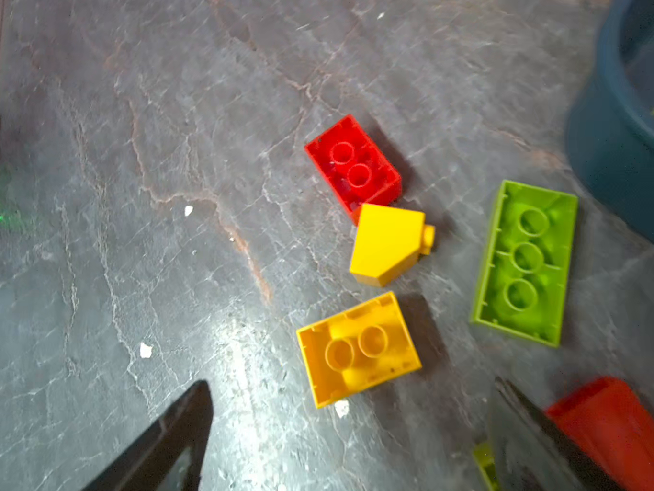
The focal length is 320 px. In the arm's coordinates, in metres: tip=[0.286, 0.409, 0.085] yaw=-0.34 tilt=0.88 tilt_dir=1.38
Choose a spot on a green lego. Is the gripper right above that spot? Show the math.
Green lego: at (519, 301)
Going straight down, the gripper lands at: (360, 388)
Gap right in the picture: about 0.071 m
Gap up in the picture: about 0.031 m
Picture right, in the arm's axes = (cos(yaw), sin(yaw)) = (cos(-0.34), sin(-0.34)) = (0.943, -0.333)
Picture up, in the arm's axes = (-sin(yaw), cos(yaw)) = (0.333, 0.943)
Move = gap right * picture right + gap up * picture up = 0.071 * (0.943, -0.333) + 0.031 * (0.333, 0.943) = (0.077, 0.006) m
New position = tip + move = (0.286, 0.409) + (0.077, 0.006) = (0.363, 0.415) m
Distance to move = sqrt(0.077^2 + 0.006^2) = 0.077 m
Lined up (within 0.02 m)? 0.077 >= 0.02, so no
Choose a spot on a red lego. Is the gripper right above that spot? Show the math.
Red lego: at (356, 169)
Going straight down, the gripper lands at: (360, 388)
Gap right in the picture: about 0.000 m
Gap up in the picture: about 0.098 m
Picture right, in the arm's axes = (cos(yaw), sin(yaw)) = (cos(-0.34), sin(-0.34)) = (0.943, -0.333)
Picture up, in the arm's axes = (-sin(yaw), cos(yaw)) = (0.333, 0.943)
Move = gap right * picture right + gap up * picture up = 0.000 * (0.943, -0.333) + 0.098 * (0.333, 0.943) = (0.033, 0.092) m
New position = tip + move = (0.286, 0.409) + (0.033, 0.092) = (0.319, 0.501) m
Distance to move = sqrt(0.033^2 + 0.092^2) = 0.098 m
Lined up (within 0.02 m)? 0.098 >= 0.02, so no
